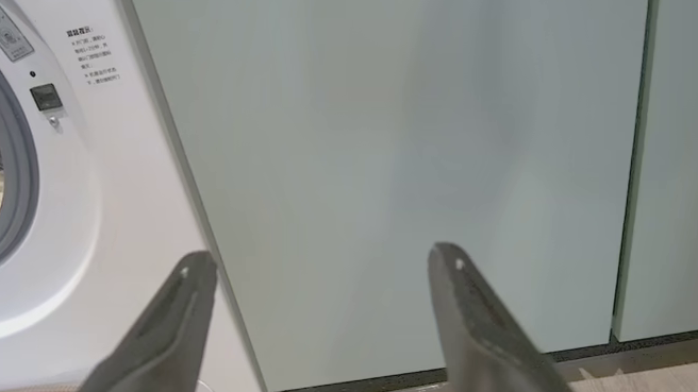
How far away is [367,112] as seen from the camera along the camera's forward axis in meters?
0.463

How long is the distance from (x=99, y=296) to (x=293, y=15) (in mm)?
360

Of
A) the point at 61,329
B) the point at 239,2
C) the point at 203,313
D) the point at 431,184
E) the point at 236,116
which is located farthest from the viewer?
the point at 61,329

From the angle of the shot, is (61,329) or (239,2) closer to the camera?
(239,2)

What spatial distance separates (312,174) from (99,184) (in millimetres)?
200

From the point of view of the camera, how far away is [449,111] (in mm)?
470

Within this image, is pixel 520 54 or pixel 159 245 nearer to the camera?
pixel 520 54

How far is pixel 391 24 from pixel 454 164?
145 millimetres

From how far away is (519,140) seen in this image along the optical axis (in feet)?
1.608

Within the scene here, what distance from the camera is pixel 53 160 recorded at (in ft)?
1.583

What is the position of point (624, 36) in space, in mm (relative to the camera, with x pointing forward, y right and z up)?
(450, 234, 136)

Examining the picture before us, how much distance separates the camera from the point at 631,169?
0.520 metres

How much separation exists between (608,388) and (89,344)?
642 millimetres

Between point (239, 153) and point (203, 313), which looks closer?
point (203, 313)

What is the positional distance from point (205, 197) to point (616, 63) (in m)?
0.389

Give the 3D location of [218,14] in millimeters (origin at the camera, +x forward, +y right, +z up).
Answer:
(412, -105, 145)

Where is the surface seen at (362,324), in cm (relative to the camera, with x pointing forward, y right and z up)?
(58.7, 1.4, -14.6)

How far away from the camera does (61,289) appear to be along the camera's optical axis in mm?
549

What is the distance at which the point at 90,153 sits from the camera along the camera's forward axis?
0.477 meters

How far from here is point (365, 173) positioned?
493 mm

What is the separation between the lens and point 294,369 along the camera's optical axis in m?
0.615

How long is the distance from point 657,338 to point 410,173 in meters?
0.399

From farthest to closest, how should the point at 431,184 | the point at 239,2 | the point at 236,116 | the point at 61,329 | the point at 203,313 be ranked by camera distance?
the point at 61,329
the point at 431,184
the point at 236,116
the point at 239,2
the point at 203,313
